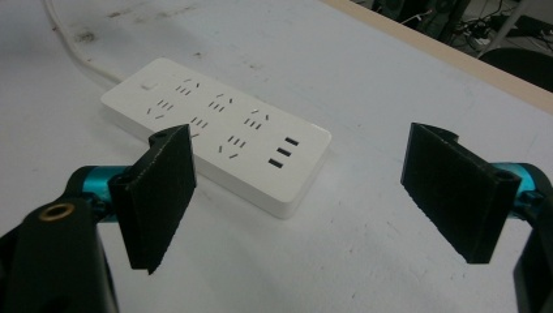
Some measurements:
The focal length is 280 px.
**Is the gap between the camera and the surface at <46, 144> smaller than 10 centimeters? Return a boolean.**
False

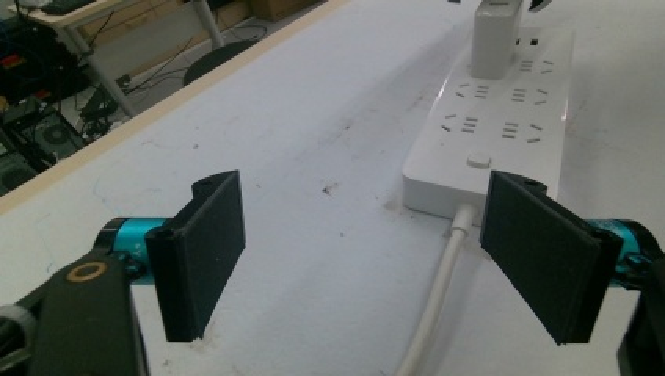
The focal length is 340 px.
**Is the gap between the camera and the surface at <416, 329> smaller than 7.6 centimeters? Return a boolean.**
False

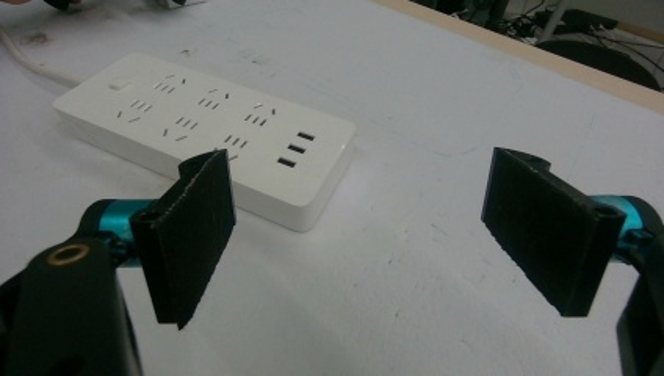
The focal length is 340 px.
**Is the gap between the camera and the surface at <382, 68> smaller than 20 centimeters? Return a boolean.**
False

